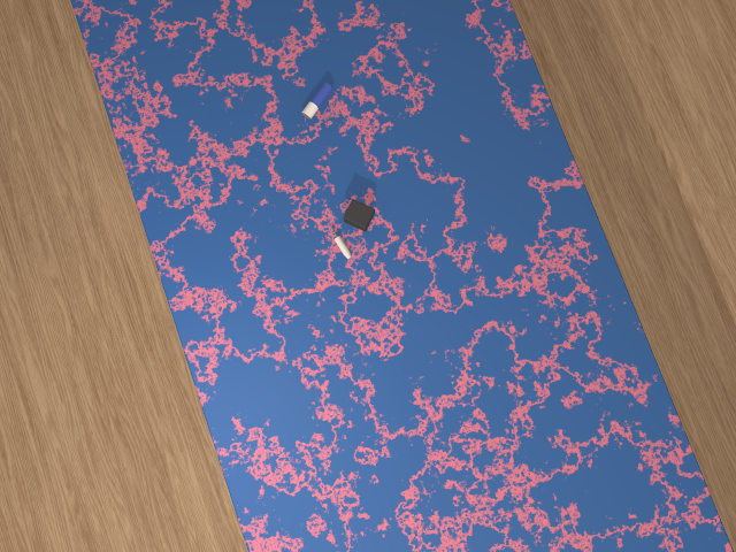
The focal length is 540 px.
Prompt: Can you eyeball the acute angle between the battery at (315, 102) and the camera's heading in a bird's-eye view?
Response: 36 deg.

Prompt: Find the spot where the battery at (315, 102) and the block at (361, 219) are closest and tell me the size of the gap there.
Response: 12.3 centimeters.

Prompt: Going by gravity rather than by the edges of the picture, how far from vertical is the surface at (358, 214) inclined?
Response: 90 deg.

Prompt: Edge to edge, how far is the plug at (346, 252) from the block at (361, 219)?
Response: 1.6 centimeters.

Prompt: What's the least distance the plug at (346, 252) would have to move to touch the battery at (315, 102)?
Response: 14.6 centimeters.

